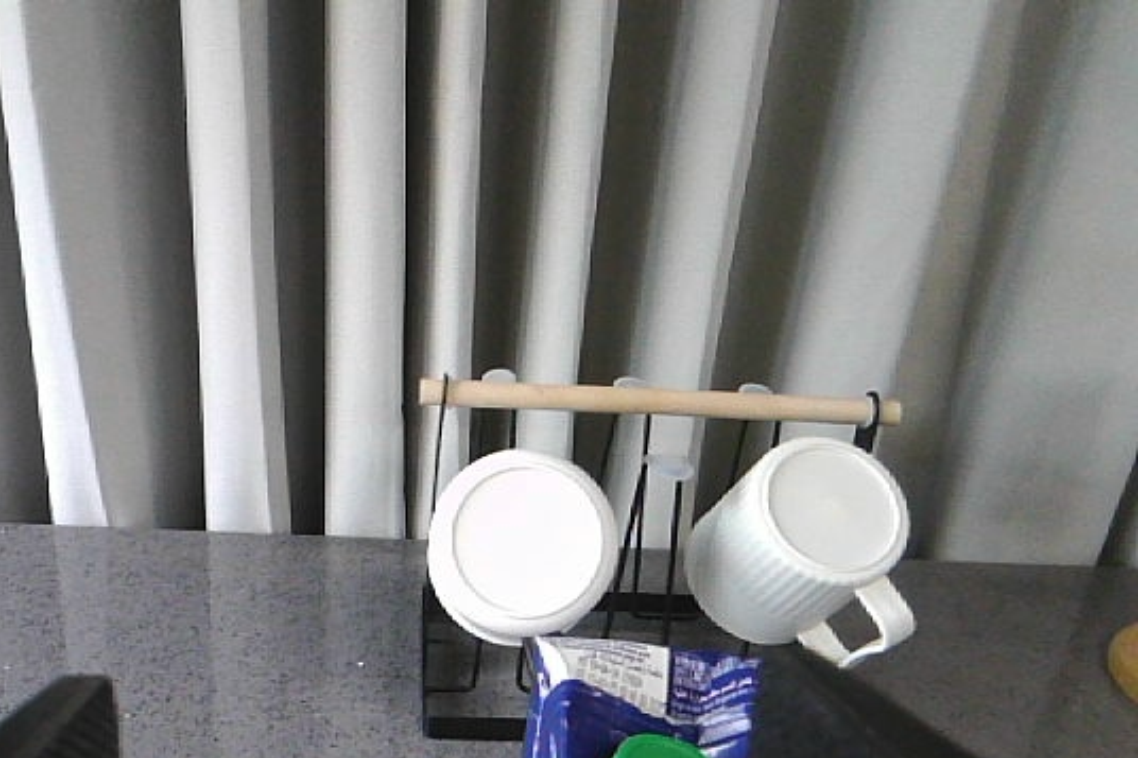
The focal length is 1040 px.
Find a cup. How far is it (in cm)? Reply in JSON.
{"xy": [805, 536], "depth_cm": 47.4}
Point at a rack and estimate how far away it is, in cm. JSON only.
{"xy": [455, 659], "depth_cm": 59.7}
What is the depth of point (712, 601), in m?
0.538
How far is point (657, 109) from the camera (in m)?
0.612
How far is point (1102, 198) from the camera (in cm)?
62.6
